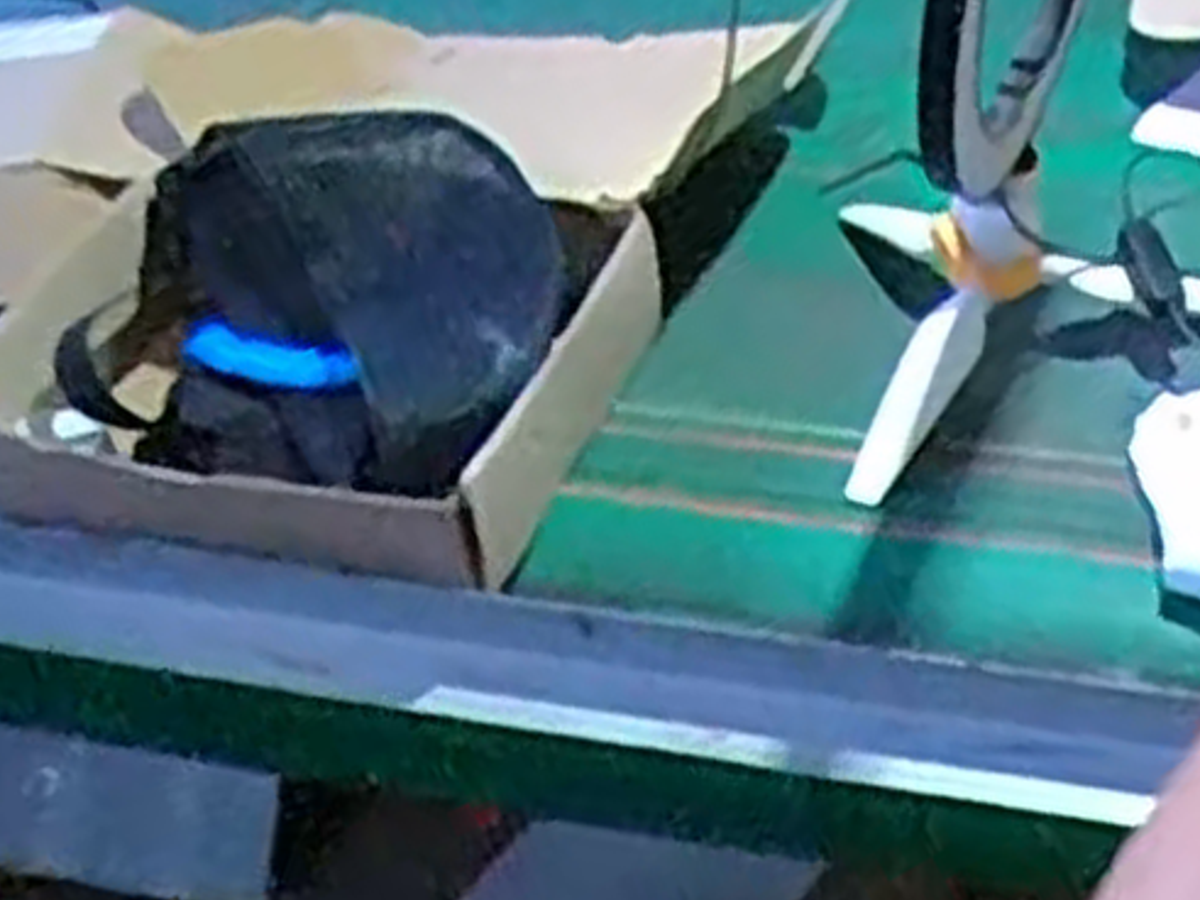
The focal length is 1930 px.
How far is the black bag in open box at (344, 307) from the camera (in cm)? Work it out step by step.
Edge pixels: (63, 332), (561, 329)
Actual size ≈ 23.3 cm
Size in the image = sqrt((561 - 63)^2 + (332 - 329)^2) = 498 px
Depth = focal length * actual size / size in the image = 1930 * 23.3 / 498 = 90.3 cm
